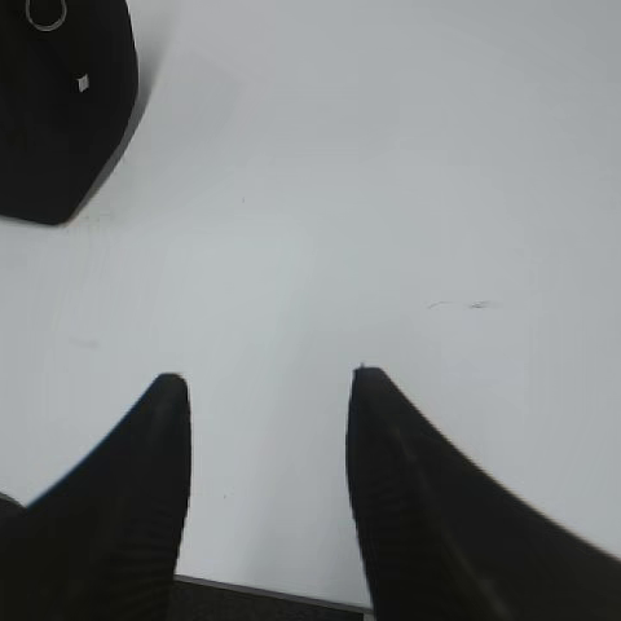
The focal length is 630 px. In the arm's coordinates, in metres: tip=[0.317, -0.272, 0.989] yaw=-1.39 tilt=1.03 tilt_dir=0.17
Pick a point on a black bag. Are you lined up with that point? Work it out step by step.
Black bag: at (4, 104)
Where the gripper would land, going straight down: (256, 601)
Error right in the image ≈ -0.151 m
Error up in the image ≈ 0.261 m
Image right, in the arm's axes = (cos(yaw), sin(yaw)) = (cos(-1.39), sin(-1.39)) = (0.180, -0.984)
Image up, in the arm's axes = (-sin(yaw), cos(yaw)) = (0.984, 0.180)
Move = error right × image right + error up × image up = -0.151 × (0.180, -0.984) + 0.261 × (0.984, 0.180) = (0.230, 0.196) m
New position = tip + move = (0.317, -0.272) + (0.230, 0.196) = (0.547, -0.076) m
Length of the move = √(0.230² + 0.196²) = 0.302 m
Lined up (within 0.02 m)? 0.302 ≥ 0.02, so no
